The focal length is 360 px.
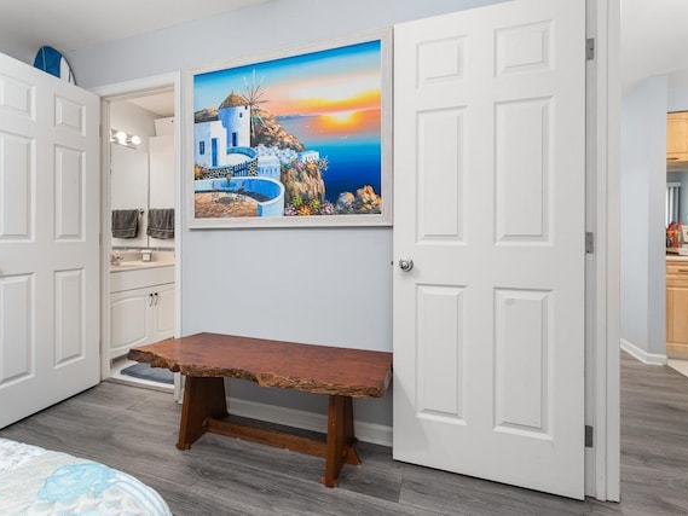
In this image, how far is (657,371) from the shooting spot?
3008mm

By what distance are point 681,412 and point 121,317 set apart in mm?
4205

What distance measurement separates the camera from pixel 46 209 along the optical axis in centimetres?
238

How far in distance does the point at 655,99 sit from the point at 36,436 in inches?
210

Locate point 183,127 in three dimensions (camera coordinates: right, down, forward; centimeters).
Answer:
(-104, -85, 240)

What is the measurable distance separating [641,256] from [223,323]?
149 inches

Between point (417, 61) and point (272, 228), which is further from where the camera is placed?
point (272, 228)

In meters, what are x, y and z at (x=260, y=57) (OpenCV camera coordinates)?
(-0.48, -1.18, 2.14)

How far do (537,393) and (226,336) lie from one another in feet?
5.66

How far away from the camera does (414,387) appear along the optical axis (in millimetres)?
1741

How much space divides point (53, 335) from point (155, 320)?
3.63 feet

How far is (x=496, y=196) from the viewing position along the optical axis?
5.24ft

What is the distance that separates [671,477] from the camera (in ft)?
5.29

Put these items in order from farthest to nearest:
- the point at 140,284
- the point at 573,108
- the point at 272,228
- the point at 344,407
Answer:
the point at 140,284 > the point at 272,228 > the point at 344,407 > the point at 573,108

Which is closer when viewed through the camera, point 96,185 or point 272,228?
point 272,228

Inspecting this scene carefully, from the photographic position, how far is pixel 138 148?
156 inches

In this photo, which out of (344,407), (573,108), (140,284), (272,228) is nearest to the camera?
(573,108)

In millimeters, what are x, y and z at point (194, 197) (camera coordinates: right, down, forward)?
(-959, -388, 2361)

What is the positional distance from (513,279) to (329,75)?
4.69 ft

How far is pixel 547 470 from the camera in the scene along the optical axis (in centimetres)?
153

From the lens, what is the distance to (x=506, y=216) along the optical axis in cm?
158

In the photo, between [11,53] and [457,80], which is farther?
[11,53]

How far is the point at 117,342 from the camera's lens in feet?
10.3
